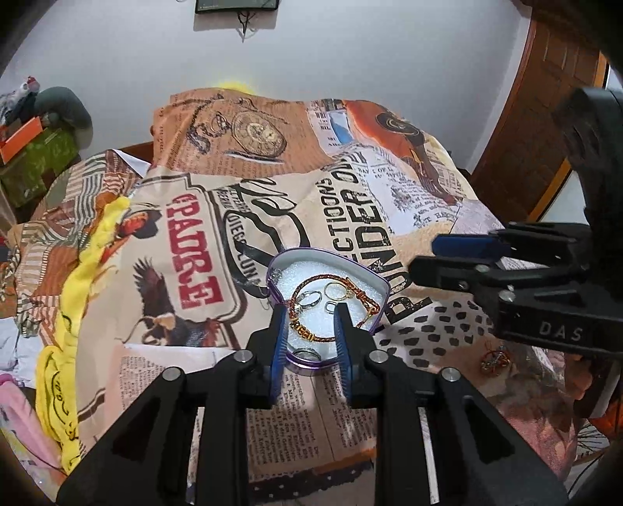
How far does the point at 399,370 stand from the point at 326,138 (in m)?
0.61

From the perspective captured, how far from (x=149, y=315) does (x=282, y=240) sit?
144 mm

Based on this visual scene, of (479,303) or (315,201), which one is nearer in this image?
(479,303)

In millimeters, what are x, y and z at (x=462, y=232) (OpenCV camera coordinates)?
(204, -25, 278)

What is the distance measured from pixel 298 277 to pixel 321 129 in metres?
0.54

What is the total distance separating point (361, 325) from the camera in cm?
17.3

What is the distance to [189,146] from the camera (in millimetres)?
369

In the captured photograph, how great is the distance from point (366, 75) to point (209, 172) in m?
1.26

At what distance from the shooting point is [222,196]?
0.894 feet

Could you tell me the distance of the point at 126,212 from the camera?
0.705ft

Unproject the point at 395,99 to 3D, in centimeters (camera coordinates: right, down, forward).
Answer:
(54.1, -98.7, 126.2)

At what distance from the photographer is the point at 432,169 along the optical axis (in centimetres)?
54.4

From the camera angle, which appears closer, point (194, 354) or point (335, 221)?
point (194, 354)

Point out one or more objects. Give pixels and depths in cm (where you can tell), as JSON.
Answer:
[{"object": "yellow garment", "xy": [74, 292]}, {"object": "purple heart-shaped tin", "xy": [371, 276], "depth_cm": 19.7}, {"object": "beaded bracelet", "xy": [307, 335]}, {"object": "small wire ornament", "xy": [495, 360]}, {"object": "printed cloth", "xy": [351, 202], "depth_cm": 28.9}]

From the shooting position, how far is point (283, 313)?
11.2 centimetres

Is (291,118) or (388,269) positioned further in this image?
(291,118)

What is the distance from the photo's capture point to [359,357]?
3.18 inches

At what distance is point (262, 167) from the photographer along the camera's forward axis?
1.418 feet
